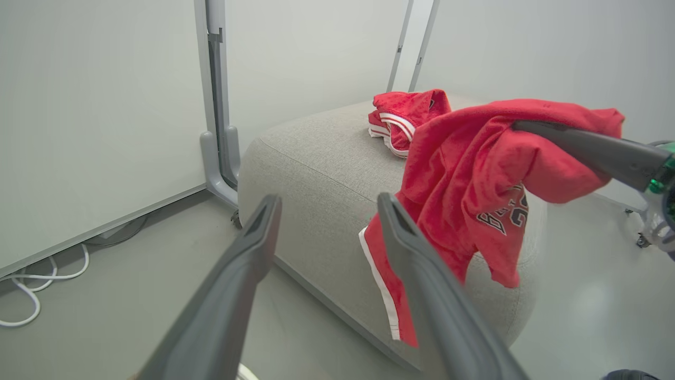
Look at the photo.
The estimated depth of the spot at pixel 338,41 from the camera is 1.001 m.
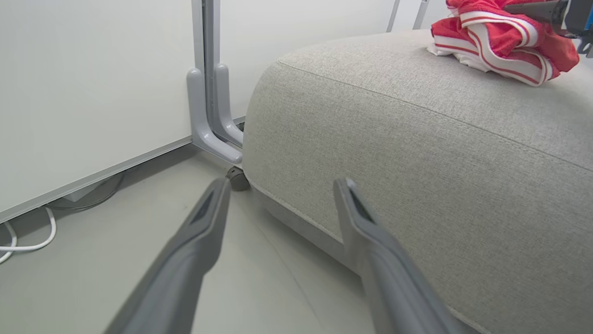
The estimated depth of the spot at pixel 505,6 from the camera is 0.324 m.
